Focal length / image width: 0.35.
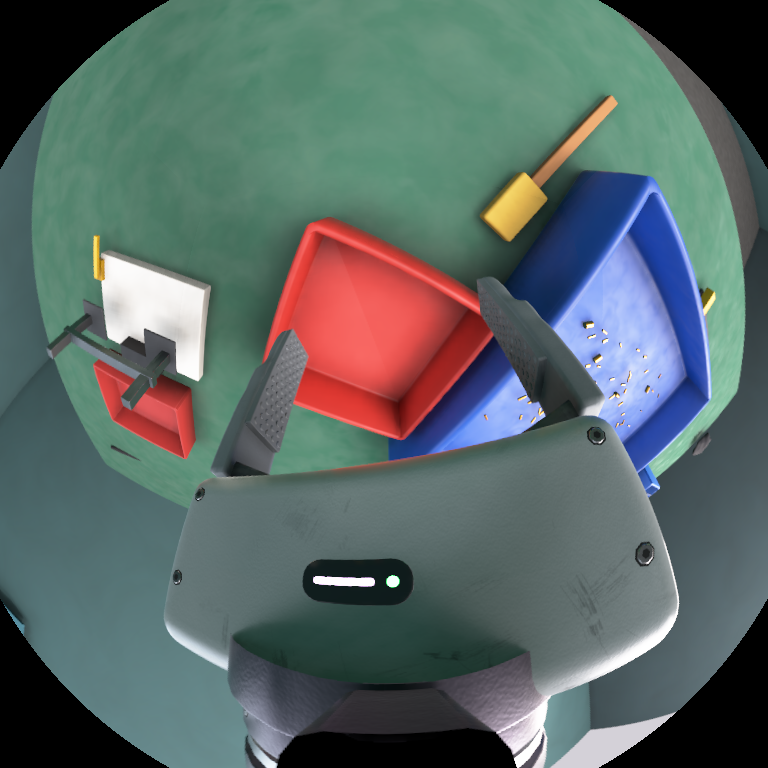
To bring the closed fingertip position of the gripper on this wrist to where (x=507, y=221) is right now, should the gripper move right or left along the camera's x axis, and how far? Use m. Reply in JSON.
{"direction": "right", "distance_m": 0.102}

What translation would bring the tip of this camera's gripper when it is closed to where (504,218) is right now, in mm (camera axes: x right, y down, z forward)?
(99, -101, 32)

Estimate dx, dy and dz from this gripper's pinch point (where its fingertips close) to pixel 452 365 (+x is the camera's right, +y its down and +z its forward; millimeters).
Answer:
(60, 19, 89)

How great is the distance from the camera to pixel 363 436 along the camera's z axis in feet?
1.197

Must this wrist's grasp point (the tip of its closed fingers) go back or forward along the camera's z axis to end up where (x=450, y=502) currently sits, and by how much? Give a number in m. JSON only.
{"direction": "back", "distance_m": 0.102}

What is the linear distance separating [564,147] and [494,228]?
0.115 m

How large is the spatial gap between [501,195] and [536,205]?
1.32 inches

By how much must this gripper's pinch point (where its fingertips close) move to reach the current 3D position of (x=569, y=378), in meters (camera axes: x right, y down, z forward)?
(0.052, 0.034, -0.078)

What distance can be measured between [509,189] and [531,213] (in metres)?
0.029

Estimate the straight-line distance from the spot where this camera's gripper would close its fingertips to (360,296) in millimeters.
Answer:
102

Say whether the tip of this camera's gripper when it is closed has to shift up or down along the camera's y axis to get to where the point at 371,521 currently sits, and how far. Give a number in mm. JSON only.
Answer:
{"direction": "down", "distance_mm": 59}

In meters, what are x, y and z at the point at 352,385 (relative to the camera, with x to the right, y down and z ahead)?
(-0.035, 0.002, 0.295)

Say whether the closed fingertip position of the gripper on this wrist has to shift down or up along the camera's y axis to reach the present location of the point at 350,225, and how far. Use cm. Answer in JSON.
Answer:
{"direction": "up", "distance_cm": 9.4}

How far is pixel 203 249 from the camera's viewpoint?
194 mm

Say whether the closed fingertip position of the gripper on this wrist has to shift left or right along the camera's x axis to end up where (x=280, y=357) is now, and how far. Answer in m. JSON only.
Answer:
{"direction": "left", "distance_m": 0.053}

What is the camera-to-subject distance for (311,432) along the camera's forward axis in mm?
360

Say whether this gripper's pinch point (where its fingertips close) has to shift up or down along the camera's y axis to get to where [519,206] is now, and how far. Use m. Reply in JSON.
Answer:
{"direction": "up", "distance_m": 0.112}

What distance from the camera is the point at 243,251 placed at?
201mm

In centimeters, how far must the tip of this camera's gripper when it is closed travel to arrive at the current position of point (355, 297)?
10.3

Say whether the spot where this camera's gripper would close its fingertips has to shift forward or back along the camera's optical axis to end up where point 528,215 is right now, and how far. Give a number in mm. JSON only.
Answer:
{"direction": "forward", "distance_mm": 28}
